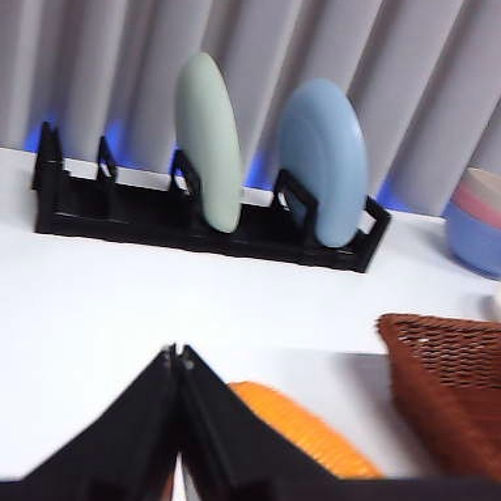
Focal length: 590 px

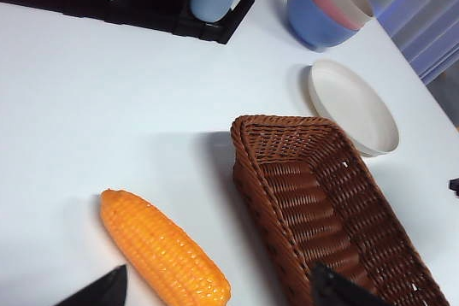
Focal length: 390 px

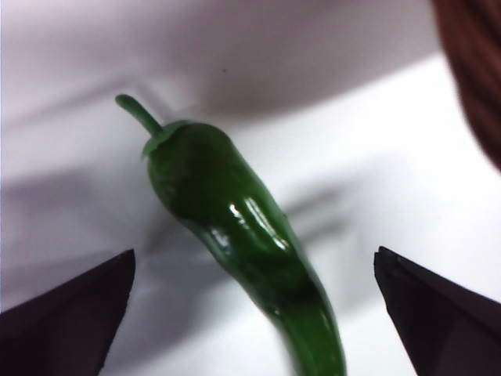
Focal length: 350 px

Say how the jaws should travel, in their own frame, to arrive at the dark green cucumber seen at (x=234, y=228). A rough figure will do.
1 cm to the left, 2 cm up and 1 cm back in the gripper frame.
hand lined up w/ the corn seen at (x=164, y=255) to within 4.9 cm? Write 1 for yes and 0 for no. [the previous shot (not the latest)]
0
